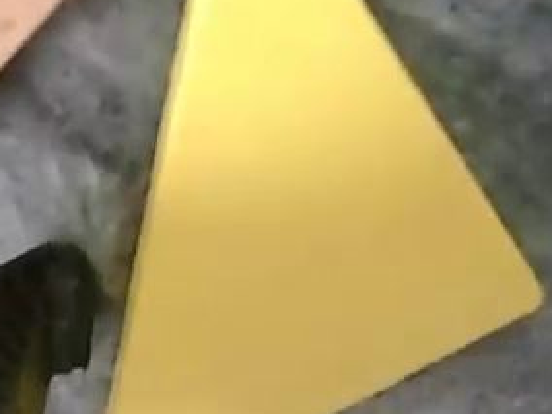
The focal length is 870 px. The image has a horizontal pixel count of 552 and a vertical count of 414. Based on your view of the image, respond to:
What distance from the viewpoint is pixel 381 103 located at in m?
0.110

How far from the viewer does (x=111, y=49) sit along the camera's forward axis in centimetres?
11.0

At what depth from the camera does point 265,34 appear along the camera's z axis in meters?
0.104

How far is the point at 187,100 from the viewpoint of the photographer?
10.7 cm

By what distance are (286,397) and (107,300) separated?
0.030 m

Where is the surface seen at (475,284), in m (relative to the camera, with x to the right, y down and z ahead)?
(0.027, 0.010, 0.126)

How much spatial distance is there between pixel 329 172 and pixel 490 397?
0.165ft

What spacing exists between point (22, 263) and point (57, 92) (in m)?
0.023

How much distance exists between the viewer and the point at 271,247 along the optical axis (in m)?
0.120

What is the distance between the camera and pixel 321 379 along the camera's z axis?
0.436ft

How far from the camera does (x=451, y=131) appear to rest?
11.8 cm

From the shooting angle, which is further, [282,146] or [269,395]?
[269,395]

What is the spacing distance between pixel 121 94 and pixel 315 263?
0.035m

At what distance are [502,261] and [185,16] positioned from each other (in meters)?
0.055

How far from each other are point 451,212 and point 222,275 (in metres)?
0.032

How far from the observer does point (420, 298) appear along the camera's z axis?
127 millimetres

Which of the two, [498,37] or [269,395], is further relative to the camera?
[269,395]

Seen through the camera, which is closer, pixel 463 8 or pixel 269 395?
pixel 463 8

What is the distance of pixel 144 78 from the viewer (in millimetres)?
112

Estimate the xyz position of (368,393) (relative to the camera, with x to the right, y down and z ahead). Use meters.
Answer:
(0.013, 0.027, 0.135)

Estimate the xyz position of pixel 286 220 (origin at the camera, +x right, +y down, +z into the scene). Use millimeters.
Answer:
(1, 2, 118)
